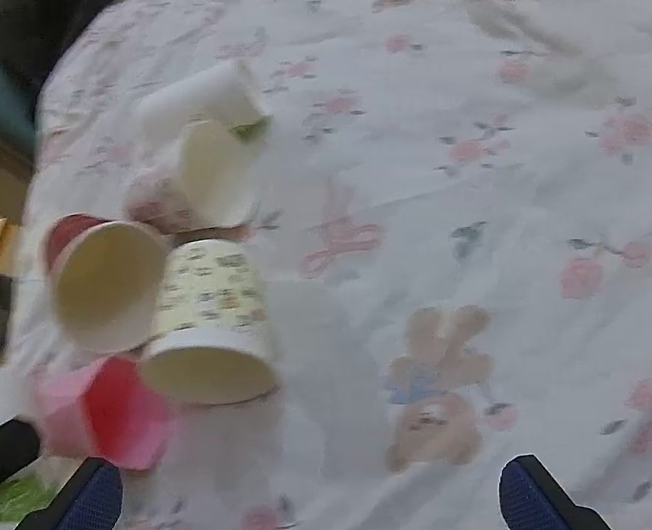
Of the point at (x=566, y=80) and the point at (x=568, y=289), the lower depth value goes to the point at (x=568, y=289).
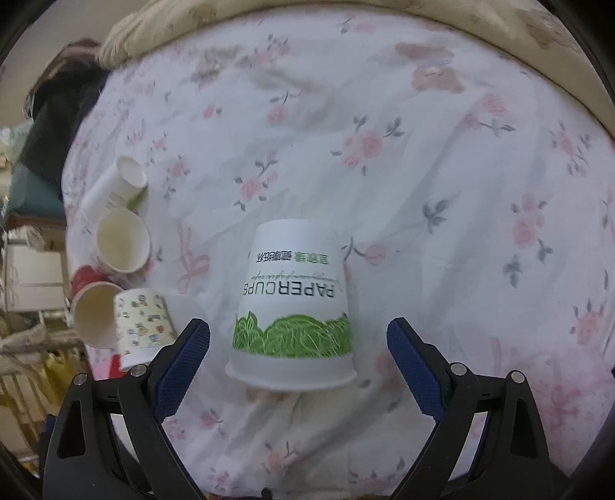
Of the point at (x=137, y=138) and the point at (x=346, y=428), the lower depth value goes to the point at (x=346, y=428).
